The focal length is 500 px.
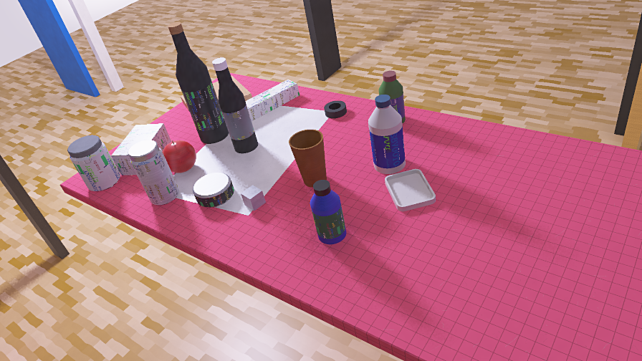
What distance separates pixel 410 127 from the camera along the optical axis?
1.181 meters

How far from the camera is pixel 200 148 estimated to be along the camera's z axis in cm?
126.8

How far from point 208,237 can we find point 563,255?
25.49 inches

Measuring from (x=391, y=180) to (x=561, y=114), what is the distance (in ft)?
6.671

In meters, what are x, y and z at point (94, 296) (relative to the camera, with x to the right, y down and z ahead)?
(-1.004, 0.517, 2.220)

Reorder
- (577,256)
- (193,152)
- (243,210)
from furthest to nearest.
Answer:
1. (193,152)
2. (243,210)
3. (577,256)

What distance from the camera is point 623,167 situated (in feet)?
3.126

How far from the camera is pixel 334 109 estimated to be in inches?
49.78

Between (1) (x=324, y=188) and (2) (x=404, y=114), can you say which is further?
(2) (x=404, y=114)

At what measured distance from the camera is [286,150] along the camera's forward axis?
119.5 centimetres

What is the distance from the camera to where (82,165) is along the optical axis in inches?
44.91

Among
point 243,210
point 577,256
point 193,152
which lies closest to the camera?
point 577,256

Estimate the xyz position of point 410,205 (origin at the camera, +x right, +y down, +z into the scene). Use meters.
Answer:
(0.172, 0.047, 0.955)

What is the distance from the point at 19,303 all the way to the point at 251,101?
1.692 m

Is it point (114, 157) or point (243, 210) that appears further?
point (114, 157)

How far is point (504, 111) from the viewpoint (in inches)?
109.87

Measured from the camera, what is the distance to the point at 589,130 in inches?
99.79

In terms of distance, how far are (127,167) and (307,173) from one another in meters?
0.473

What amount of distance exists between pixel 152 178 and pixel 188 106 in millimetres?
244

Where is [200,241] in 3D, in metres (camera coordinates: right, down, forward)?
(-0.241, 0.121, 0.997)

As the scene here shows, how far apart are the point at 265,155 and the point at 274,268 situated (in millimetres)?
368

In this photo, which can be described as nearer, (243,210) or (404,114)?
(243,210)

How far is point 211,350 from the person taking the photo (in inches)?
74.61
